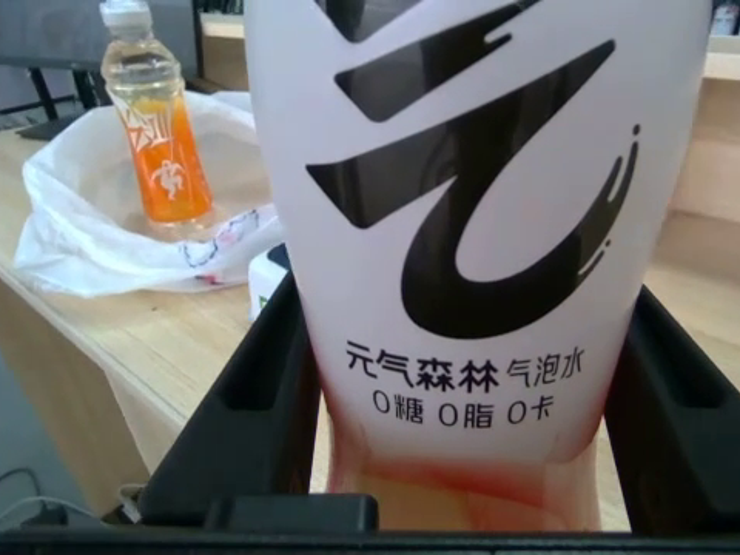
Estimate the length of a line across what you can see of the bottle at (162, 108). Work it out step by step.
True size ≈ 5.9 cm
Opposite edges: (123, 118), (184, 103)
Size in pixels = √((184 - 123)² + (118 - 103)²) = 63 px
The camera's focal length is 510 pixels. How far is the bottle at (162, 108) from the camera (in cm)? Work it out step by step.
Distance = focal length × true size / size in pixels = 510 × 5.9 / 63 = 47.8 cm
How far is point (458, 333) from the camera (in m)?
0.07
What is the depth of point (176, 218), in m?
0.54
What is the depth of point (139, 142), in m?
0.50
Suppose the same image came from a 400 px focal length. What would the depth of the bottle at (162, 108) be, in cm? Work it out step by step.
Distance = focal length × true size / size in pixels = 400 × 5.9 / 63 = 37.5 cm
